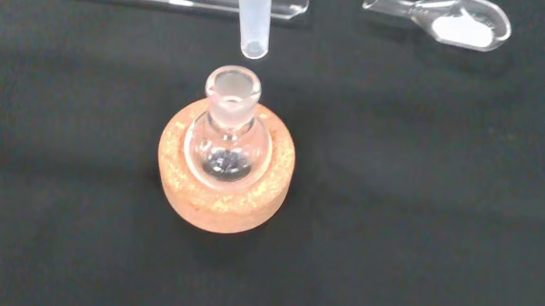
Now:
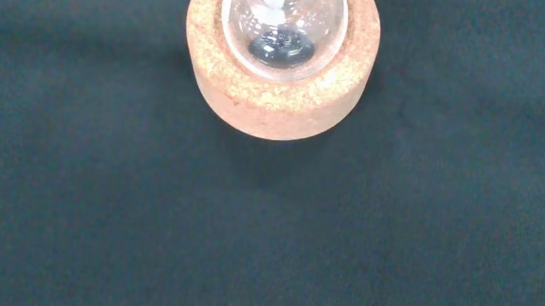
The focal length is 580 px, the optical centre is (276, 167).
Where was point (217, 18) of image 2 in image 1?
[180, 150]
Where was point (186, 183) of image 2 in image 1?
[160, 269]
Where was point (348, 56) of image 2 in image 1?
[273, 173]
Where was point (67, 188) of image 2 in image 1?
[69, 278]
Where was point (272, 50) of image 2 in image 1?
[220, 169]
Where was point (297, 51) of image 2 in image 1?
[238, 170]
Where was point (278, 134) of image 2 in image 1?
[226, 229]
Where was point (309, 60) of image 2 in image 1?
[246, 176]
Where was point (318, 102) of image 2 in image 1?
[254, 205]
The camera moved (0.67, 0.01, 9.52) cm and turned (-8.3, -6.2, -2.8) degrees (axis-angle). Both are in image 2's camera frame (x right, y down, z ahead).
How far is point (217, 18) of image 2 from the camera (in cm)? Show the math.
In image 1: (180, 150)
Lens distortion: small
With the camera's turn undone = (180, 150) rotated by (8.3, 6.2, 2.8) degrees = (246, 62)
Disparity in y = 62 - 18 = 44 px
Pixels from centre = 62 - 167 = -105 px
Depth = (focal length × move down - pixels from centre × move ahead) / disparity = (580 × 0.01 - (-105) × 9.52) / 44 = (5.8 - (-999.6)) / 44 = 1005.4 / 44 = 22.8 cm
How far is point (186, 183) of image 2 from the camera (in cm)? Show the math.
In image 1: (160, 269)
Lens distortion: small
With the camera's turn undone = (160, 269) rotated by (8.3, 6.2, 2.8) degrees = (223, 179)
Disparity in x = 223 - 186 = 37 px
Pixels from centre = 223 - 276 = -53 px
Depth = (focal length × move right - pixels from centre × move ahead) / disparity = (580 × 0.67 - (-53) × 9.52) / 37 = (388.6 - (-504.56)) / 37 = 893.16 / 37 = 24.1 cm
